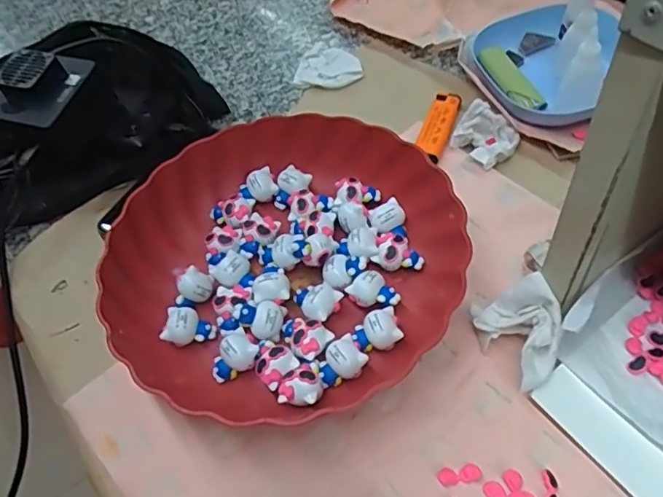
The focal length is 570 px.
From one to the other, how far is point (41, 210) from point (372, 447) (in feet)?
1.142

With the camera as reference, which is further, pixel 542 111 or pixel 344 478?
pixel 542 111

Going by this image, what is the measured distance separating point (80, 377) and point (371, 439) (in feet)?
0.691

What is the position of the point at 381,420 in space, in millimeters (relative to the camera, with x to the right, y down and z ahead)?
(31, 107, 355)

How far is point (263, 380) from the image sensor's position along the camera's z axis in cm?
36.2

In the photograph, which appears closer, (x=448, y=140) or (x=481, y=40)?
(x=448, y=140)

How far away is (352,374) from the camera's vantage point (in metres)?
0.359

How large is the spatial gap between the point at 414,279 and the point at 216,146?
0.188m

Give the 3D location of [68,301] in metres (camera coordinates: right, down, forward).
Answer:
(-0.204, 0.041, 0.441)

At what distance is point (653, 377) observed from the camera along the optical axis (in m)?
0.332

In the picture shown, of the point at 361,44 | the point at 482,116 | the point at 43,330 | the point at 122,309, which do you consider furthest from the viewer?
the point at 361,44

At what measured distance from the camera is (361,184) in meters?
0.446

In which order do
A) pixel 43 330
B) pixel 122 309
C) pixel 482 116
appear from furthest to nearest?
pixel 482 116 > pixel 43 330 > pixel 122 309

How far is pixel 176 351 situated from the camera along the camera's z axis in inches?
15.28

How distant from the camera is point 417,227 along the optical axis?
0.427 metres

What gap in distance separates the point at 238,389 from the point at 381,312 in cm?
10.7

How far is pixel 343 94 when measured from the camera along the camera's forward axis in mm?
545

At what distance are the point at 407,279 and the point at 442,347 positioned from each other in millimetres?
60

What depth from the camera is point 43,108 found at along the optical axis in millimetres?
486

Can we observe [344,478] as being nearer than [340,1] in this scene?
Yes

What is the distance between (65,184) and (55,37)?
0.592ft

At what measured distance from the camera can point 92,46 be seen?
52.8cm

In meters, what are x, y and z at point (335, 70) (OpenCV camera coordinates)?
(0.004, -0.176, 0.563)
